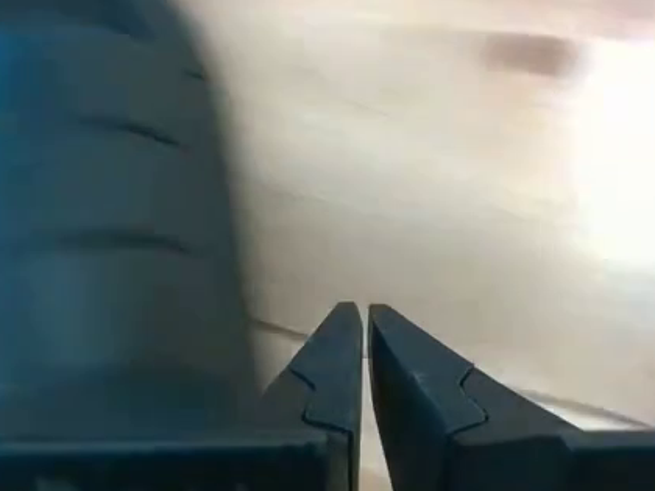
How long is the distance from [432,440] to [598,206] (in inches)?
3.27

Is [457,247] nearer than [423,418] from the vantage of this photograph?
No

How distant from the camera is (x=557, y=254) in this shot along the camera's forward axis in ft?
0.40

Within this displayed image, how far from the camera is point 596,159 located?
11.8cm

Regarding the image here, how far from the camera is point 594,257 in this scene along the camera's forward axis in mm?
120

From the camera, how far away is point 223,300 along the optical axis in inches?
5.71

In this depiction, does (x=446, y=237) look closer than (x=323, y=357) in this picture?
No

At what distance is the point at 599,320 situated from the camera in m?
0.12

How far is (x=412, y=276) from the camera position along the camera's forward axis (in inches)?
5.31

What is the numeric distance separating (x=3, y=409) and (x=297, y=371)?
0.486ft

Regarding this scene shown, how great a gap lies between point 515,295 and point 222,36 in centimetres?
10.8

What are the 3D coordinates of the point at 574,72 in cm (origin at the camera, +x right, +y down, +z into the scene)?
(5.8, -4.1, 11.8)

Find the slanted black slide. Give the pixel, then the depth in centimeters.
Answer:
(197,310), 14.5 centimeters

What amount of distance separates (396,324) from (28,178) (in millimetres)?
124

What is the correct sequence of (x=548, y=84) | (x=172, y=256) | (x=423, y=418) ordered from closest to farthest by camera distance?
(x=423, y=418), (x=548, y=84), (x=172, y=256)

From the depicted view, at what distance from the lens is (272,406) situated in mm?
64

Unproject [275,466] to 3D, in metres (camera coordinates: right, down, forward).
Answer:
(-0.004, 0.015, 0.034)

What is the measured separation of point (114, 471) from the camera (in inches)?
1.34
